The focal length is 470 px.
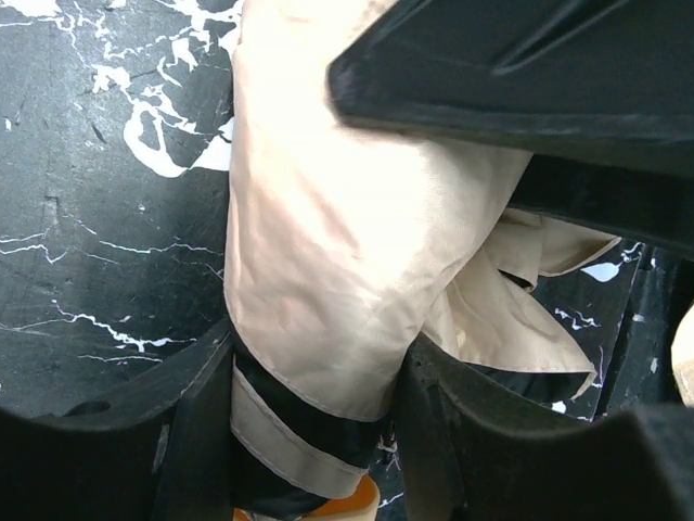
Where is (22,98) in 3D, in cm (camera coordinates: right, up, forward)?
(-8.6, 4.3, 11.9)

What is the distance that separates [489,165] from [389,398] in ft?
0.205

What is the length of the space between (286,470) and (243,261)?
0.055 m

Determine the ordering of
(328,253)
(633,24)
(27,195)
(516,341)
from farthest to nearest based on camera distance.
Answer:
(516,341) > (27,195) > (328,253) > (633,24)

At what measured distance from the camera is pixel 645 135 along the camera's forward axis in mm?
62

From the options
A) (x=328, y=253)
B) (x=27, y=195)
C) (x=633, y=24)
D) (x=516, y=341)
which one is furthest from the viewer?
(x=516, y=341)

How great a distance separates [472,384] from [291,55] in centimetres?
7.6

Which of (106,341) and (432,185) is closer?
(432,185)

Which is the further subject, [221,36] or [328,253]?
[221,36]

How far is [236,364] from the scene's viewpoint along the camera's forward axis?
0.373ft

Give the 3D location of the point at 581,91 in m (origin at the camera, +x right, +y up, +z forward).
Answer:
(0.034, 0.025, 0.070)

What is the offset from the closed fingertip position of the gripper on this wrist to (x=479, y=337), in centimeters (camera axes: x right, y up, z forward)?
(5.3, -0.6, 0.8)

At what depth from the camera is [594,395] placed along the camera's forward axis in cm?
21.5

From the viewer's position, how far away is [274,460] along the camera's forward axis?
11.7cm

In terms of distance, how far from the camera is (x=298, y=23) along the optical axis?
0.099m

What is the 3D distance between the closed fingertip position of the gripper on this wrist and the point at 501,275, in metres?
0.063

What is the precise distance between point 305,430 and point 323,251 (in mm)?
46

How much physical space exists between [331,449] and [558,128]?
0.089 meters

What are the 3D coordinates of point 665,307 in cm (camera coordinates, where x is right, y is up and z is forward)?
(15.1, -2.3, 22.8)

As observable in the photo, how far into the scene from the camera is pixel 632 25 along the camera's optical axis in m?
0.068

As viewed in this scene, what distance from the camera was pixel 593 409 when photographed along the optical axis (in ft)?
0.711

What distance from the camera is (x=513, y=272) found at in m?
0.158

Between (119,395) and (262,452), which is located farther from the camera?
(262,452)

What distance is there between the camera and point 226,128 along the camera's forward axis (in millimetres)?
140

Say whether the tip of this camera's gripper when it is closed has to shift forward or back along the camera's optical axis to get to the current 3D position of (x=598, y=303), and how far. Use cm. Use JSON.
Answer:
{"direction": "forward", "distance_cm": 6.0}

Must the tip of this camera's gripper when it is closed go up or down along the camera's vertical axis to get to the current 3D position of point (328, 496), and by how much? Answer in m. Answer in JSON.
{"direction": "down", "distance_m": 0.044}

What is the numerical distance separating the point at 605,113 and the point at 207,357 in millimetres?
86
